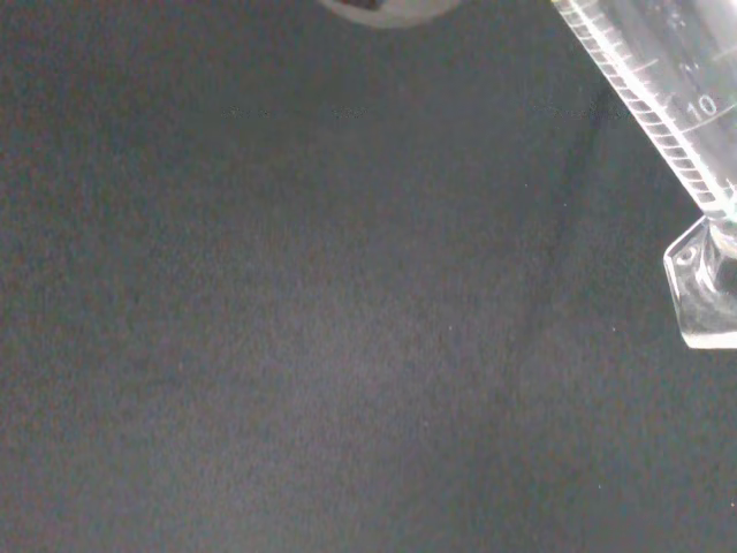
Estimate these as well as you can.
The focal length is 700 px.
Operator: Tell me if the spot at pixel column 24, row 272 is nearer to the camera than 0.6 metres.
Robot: yes
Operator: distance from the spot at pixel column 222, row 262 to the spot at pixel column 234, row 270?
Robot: 0.5 centimetres
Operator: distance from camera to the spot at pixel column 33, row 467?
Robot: 28.0 centimetres
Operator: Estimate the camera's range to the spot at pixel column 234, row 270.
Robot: 27.5 centimetres
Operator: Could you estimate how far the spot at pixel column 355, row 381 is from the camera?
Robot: 29.5 centimetres
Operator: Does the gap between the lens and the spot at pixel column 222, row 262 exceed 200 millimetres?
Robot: yes
